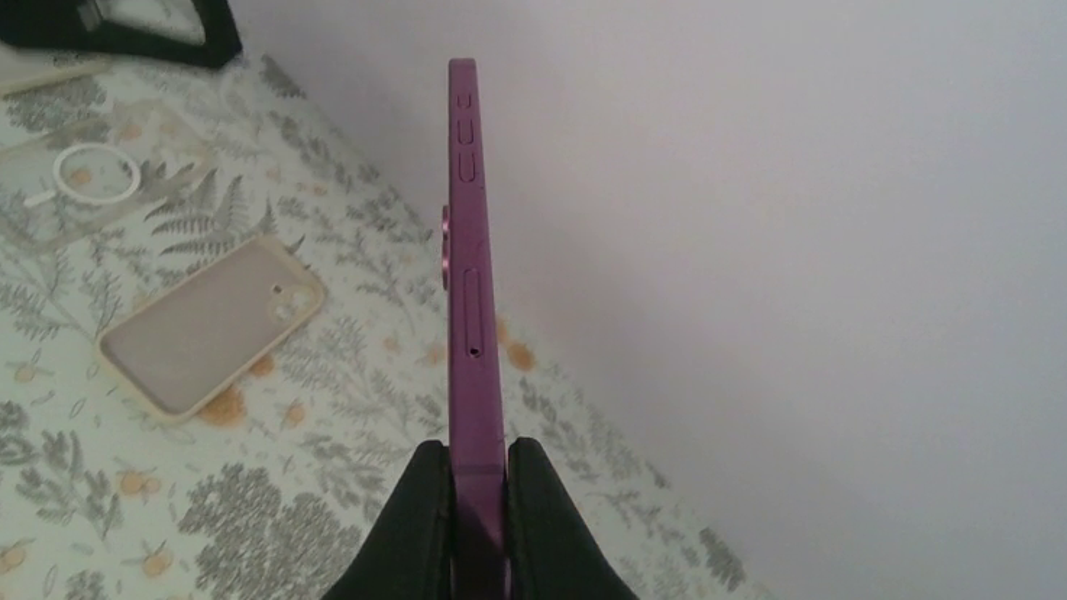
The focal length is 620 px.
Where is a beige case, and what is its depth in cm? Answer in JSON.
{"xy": [180, 350], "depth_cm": 41.1}
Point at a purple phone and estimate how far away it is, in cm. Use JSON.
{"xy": [478, 434], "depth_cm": 8.5}
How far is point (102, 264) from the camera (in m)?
0.414
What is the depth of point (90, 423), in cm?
36.2
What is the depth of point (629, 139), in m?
0.446
